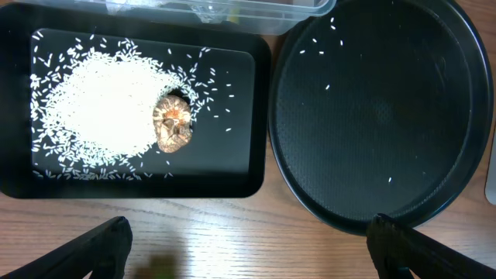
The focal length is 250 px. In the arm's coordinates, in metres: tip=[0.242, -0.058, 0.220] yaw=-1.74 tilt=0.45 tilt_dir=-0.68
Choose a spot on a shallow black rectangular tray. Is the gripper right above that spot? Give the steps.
Shallow black rectangular tray: at (218, 165)
Going straight down, the gripper lands at: (207, 153)
Gap right in the image ≈ 0.013 m
Gap up in the image ≈ -0.015 m
Image right, in the arm's axes = (cos(yaw), sin(yaw)) = (cos(-1.74), sin(-1.74)) = (-0.168, -0.986)
Image up, in the arm's axes = (-sin(yaw), cos(yaw)) = (0.986, -0.168)
Move = gap right × image right + gap up × image up = 0.013 × (-0.168, -0.986) + (-0.015) × (0.986, -0.168) = (-0.017, -0.010) m
Target = tip + move = (0.242, -0.058) + (-0.017, -0.010) = (0.225, -0.068) m
Length of the move = √((-0.017)² + (-0.010)²) = 0.01972 m
Lined up (within 0.02 m)? 0.01972 < 0.02, so yes
